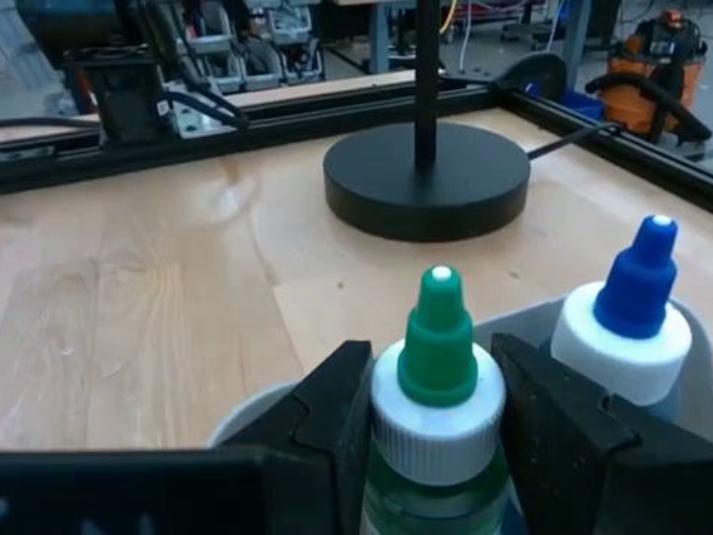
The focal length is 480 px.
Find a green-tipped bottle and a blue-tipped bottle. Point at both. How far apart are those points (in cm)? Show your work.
Green-tipped bottle: pixel (437, 390), depth ≈ 8.2 cm
Blue-tipped bottle: pixel (626, 330), depth ≈ 9.9 cm
Gap across the image ≈ 4.2 cm
Depth gap = 9.9 - 8.2 = 1.7 cm
Straight-line distance = √(gap across the image² + depth gap²) = √(4.2² + 1.7²) = 4.5 cm
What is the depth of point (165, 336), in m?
0.246
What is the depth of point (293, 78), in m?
1.949
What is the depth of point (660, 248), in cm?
9.2
